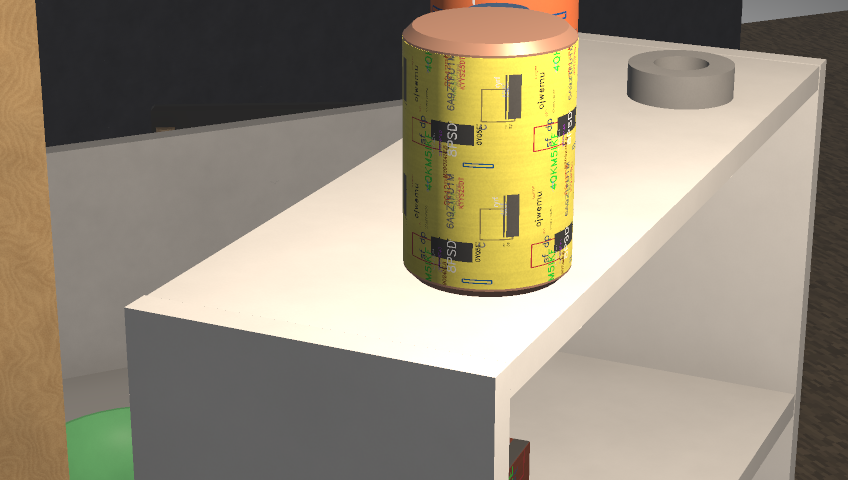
[request] What's the z-distance of the can at <488, 149> from the camera? Use millimetres. A rough figure will do.
[reply] about 767 millimeters
[request] is pixel <290, 353> more distant from the lens than pixel <89, 429>
[reply] no
[request] Looking at this photo, is pixel <524, 154> or pixel <715, 223> farther from where the picture was taken?
[reply] pixel <715, 223>
[request] Guess how far pixel <189, 145> is from the lens. Use millimetres. A rough figure will do.
[reply] about 1806 millimeters
[request] Less than 1000 millimeters between the lens and pixel <441, 243>?
[reply] yes
[request] Along the viewing direction, how far away is pixel <526, 135>? Use millimetres. A rough figure will do.
[reply] about 768 millimeters
